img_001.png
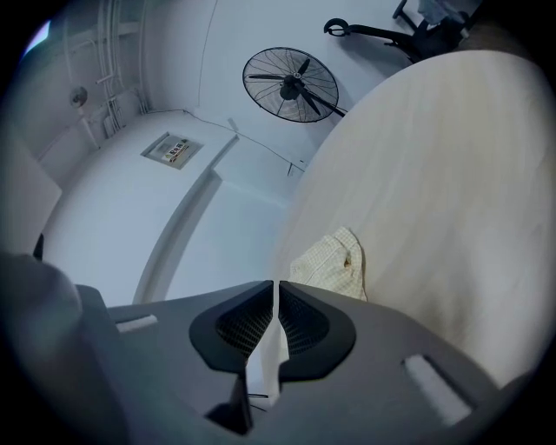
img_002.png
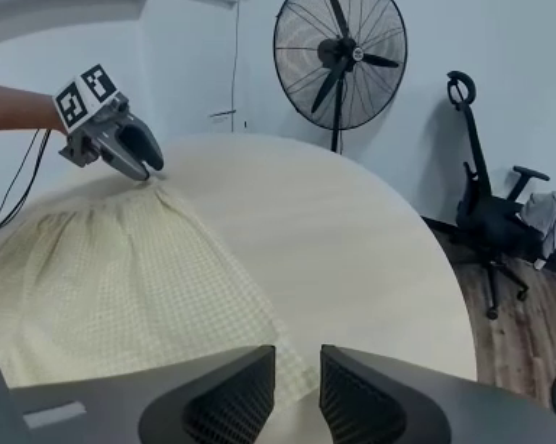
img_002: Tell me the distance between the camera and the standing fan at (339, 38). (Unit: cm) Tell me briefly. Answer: 84.6 cm or so.
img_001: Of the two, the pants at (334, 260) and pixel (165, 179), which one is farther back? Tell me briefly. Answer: Pixel (165, 179), it's more distant.
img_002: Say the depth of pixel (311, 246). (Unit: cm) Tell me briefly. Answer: It's roughly 23.2 cm from the lens.
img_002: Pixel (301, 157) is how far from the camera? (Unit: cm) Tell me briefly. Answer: The depth is 46.2 cm.
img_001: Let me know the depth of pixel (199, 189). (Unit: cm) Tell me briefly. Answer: 111.2 cm from the camera.
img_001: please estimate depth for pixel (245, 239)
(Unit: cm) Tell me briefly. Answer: About 108.8 cm from the camera.
